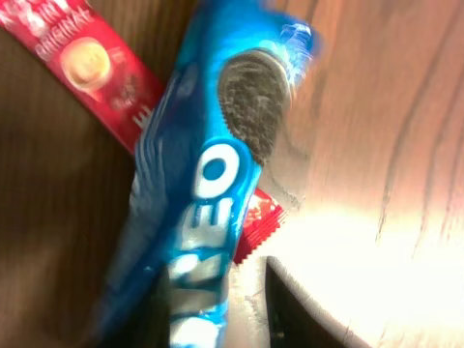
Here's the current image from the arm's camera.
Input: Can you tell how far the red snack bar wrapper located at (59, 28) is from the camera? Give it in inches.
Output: 4.7 inches
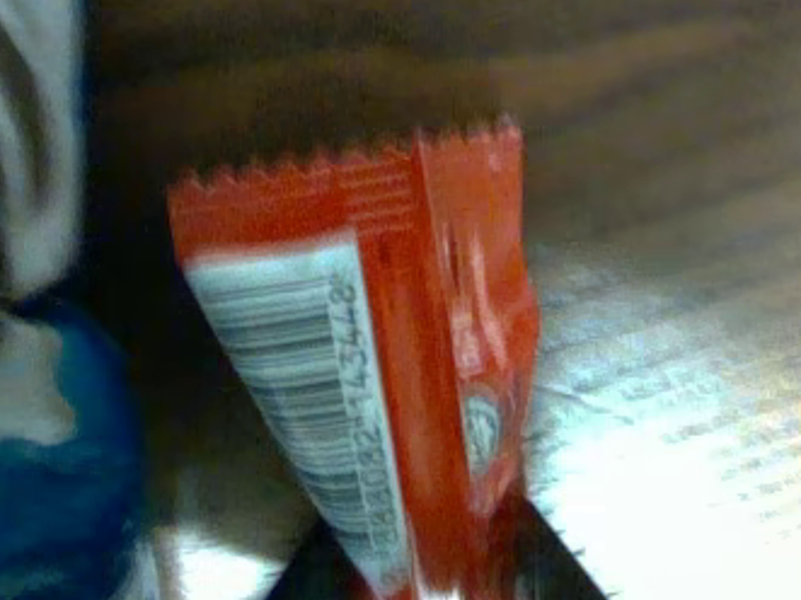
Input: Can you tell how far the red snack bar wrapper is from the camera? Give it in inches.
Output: 2.8 inches
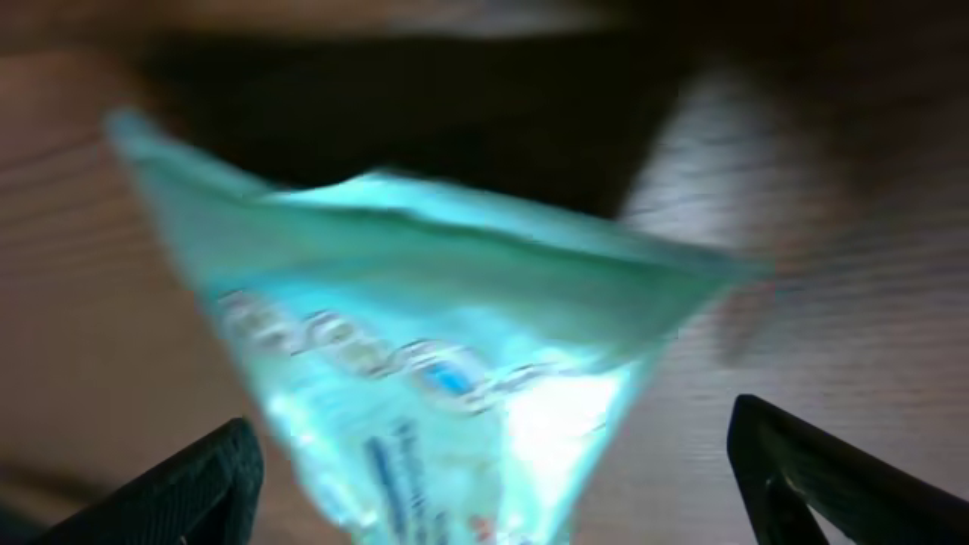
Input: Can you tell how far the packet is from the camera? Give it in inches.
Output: 2.6 inches
